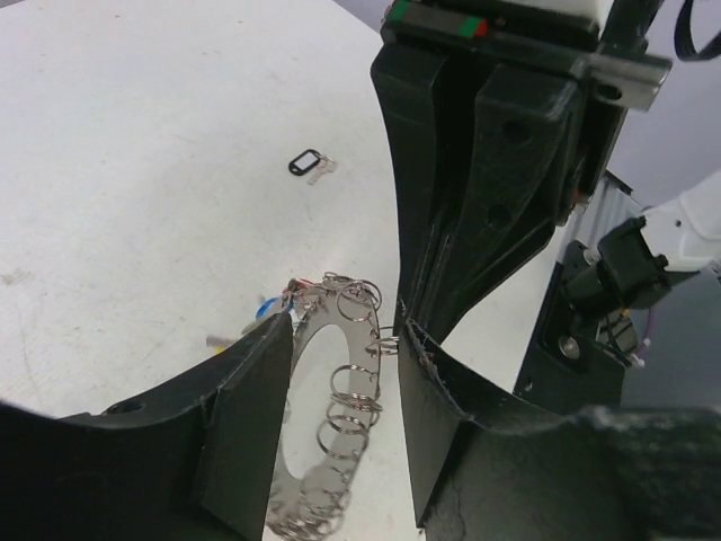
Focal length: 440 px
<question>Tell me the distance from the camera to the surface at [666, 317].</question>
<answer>~631 millimeters</answer>
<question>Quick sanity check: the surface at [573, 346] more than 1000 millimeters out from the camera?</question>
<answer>no</answer>
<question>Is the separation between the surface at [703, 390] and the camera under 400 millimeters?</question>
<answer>no</answer>
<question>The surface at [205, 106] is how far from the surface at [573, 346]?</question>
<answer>~520 millimeters</answer>
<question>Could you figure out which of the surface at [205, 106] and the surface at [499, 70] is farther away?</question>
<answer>the surface at [205, 106]</answer>
